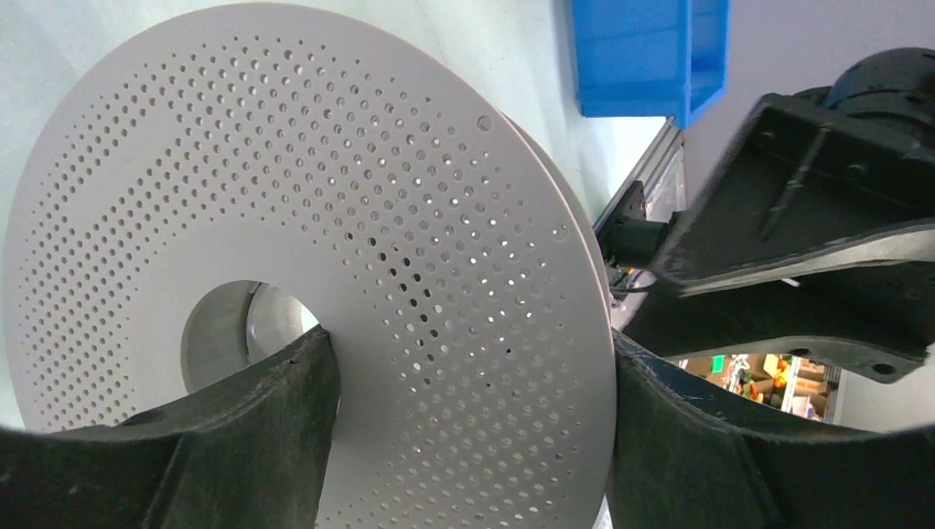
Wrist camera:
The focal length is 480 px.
To blur out the blue bin at column 651, row 43 for privacy, which half of the image can stay sharp, right or left?
Left.
With the picture turned half a revolution, where would the gripper lie relative to the perforated flange, left or right?
Left.
To hold on to the perforated flange for as long as possible while panning, which way should the camera go, left or right?
Left.
